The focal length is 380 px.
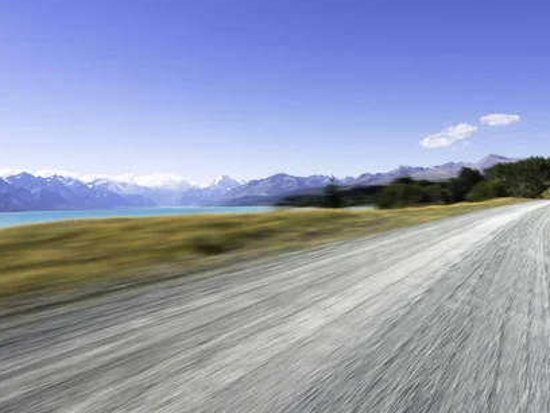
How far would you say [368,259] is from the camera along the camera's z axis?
783 cm

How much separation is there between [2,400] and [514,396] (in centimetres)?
324

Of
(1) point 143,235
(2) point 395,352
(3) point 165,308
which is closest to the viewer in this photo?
(2) point 395,352

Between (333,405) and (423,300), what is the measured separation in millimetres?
2856

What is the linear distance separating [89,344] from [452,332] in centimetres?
331

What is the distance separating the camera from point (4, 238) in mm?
8589

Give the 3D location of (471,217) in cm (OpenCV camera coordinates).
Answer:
(989, 66, 2034)

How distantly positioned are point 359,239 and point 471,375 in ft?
30.2

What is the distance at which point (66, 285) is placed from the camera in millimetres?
5599

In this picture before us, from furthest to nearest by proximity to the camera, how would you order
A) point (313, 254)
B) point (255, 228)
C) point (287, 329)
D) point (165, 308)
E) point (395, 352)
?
1. point (255, 228)
2. point (313, 254)
3. point (165, 308)
4. point (287, 329)
5. point (395, 352)

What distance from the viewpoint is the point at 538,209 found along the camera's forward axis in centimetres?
2729

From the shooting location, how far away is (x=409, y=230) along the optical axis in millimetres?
14444

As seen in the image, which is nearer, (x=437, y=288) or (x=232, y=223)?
(x=437, y=288)

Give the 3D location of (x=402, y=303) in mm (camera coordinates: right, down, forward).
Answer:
(1480, 1147, 4557)

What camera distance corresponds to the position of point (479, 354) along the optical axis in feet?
10.1

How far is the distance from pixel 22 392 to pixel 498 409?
2982mm

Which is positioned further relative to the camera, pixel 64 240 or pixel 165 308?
pixel 64 240

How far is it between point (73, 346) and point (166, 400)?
150cm

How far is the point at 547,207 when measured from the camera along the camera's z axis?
103 feet

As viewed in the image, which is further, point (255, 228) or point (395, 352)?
point (255, 228)

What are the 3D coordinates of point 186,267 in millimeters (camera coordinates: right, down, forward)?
(-1735, 1210, 7226)

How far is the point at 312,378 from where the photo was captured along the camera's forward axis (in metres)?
2.58

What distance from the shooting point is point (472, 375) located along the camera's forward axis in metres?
2.68
